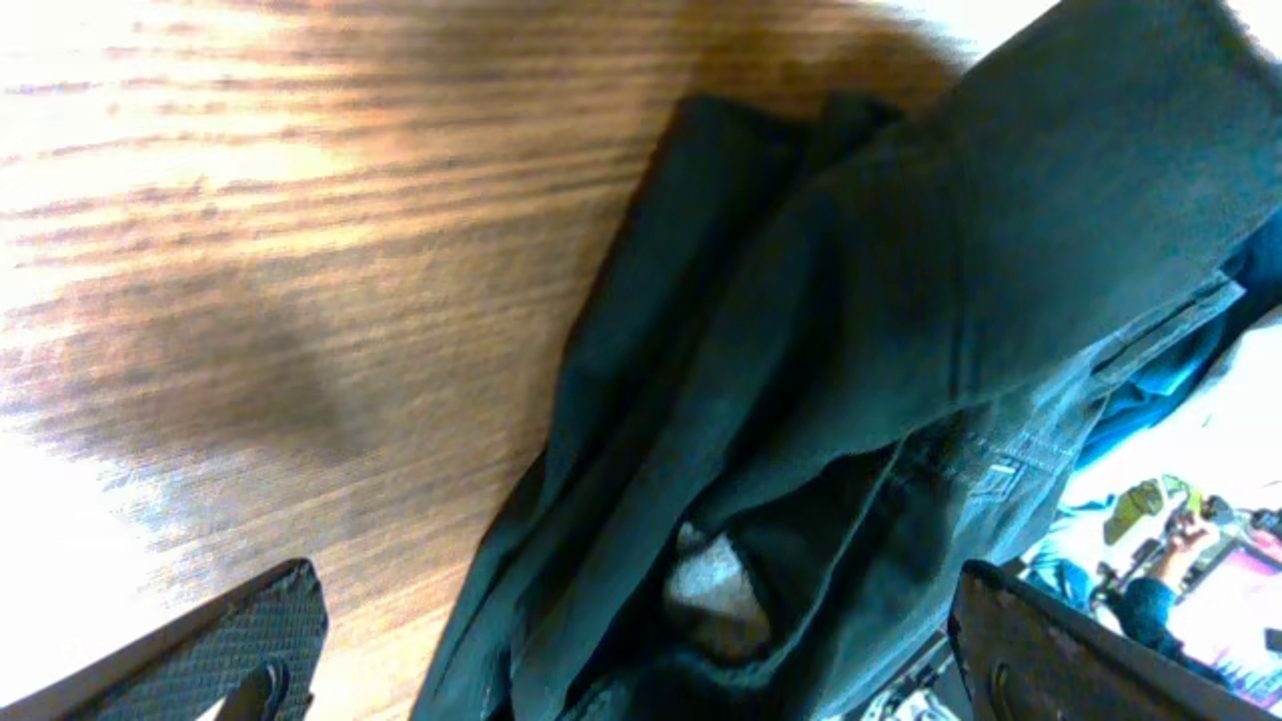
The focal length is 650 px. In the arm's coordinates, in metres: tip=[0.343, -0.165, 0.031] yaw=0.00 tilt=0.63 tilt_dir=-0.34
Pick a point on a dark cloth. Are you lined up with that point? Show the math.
Dark cloth: at (892, 289)
Going straight down, the gripper lands at: (505, 418)
Gap right in the picture ≈ 0.055 m
Gap up in the picture ≈ 0.030 m
Picture right, in the arm's axes = (cos(yaw), sin(yaw)) = (cos(0.00), sin(0.00)) = (1.000, 0.000)
Picture up, in the arm's axes = (-sin(yaw), cos(yaw)) = (0.000, 1.000)
Move = gap right * picture right + gap up * picture up = 0.055 * (1.000, 0.000) + 0.030 * (0.000, 1.000) = (0.055, 0.030) m
Target = tip + move = (0.343, -0.165) + (0.055, 0.030) = (0.398, -0.135) m
Length of the move = sqrt(0.055^2 + 0.030^2) = 0.063 m
Lined up (within 0.02 m)? 0.063 >= 0.02, so no
